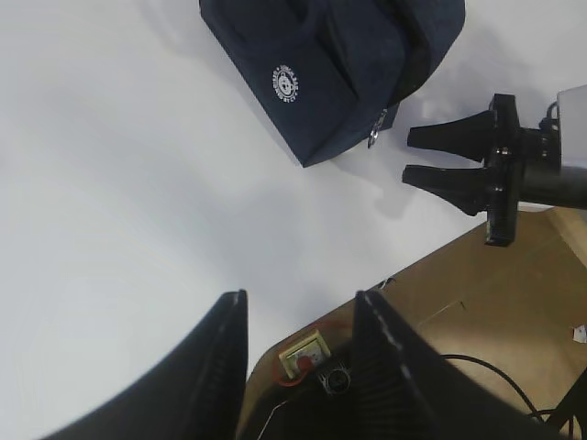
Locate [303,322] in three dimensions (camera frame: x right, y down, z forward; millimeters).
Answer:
(9, 116, 446)

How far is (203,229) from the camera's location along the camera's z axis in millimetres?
454

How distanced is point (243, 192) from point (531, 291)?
115.4cm

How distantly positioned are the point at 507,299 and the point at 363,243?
100.9 centimetres

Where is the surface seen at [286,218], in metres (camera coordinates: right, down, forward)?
(-0.007, 0.014, 0.471)

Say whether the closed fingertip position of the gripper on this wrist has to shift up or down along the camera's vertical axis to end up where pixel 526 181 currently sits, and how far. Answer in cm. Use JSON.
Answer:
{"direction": "up", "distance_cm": 5.3}

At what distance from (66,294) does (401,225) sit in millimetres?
338

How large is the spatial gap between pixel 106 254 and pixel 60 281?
46mm

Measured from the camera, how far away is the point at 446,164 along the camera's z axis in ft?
1.704

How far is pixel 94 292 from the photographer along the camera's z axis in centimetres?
42.2

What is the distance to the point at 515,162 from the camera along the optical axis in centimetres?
33.5

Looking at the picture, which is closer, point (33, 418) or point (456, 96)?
point (33, 418)

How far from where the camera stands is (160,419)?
64mm

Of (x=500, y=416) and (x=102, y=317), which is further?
(x=102, y=317)

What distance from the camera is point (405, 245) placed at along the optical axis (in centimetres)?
48.4

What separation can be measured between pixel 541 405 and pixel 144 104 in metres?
1.300

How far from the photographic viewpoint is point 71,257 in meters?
0.427

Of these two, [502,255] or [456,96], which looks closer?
[456,96]

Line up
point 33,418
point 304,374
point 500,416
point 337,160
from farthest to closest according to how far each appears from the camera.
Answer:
point 304,374
point 337,160
point 33,418
point 500,416

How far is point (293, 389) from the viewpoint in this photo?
1.079 meters

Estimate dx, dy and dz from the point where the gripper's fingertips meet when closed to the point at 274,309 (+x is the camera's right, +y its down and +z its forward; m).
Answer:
(-0.021, 0.067, 0.324)

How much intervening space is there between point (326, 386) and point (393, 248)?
620mm

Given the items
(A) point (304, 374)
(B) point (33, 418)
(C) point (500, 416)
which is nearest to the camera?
(C) point (500, 416)

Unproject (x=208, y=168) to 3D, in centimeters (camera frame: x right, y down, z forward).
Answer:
(-8.9, -3.9, 47.2)

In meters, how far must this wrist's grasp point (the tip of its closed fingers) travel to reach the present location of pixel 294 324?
0.334

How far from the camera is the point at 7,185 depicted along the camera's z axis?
43.5 cm

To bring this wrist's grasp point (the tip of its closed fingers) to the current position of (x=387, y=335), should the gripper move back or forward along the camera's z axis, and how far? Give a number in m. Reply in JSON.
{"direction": "back", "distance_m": 0.028}
